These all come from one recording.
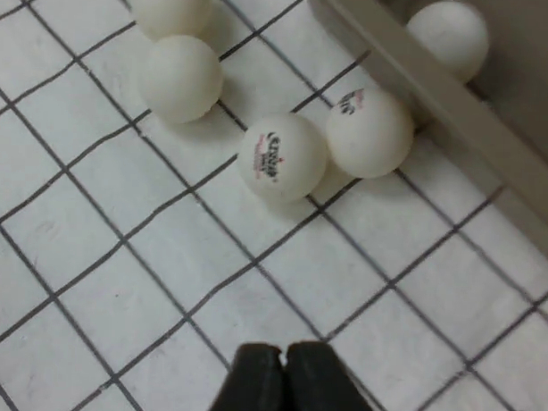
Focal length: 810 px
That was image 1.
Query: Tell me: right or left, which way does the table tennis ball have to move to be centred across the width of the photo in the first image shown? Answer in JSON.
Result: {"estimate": "left"}
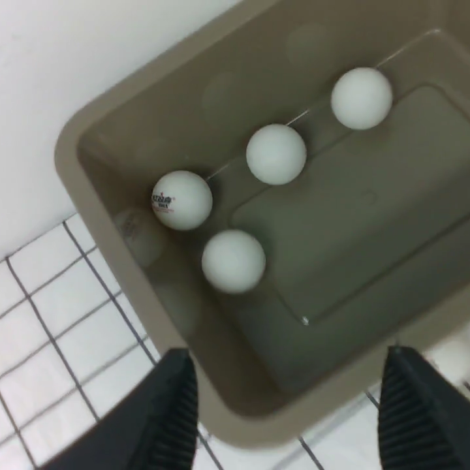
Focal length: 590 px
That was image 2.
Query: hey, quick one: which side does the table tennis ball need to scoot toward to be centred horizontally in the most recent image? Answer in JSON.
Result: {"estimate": "left"}
